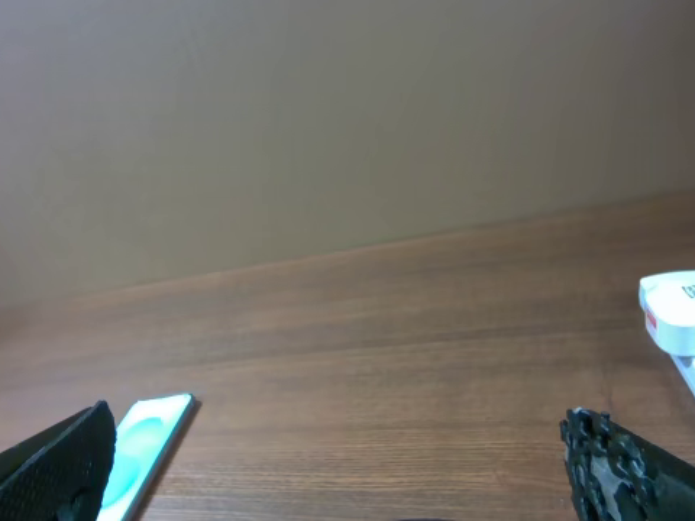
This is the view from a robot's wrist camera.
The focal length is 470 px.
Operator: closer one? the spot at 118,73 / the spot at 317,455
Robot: spot at 317,455
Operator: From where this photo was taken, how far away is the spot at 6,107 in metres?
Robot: 0.655
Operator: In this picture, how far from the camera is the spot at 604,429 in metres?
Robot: 0.084
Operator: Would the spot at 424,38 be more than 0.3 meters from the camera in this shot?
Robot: Yes.
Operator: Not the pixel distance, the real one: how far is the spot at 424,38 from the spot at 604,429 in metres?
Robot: 0.524
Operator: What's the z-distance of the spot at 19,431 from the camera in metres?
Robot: 0.472
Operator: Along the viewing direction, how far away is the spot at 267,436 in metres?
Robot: 0.371
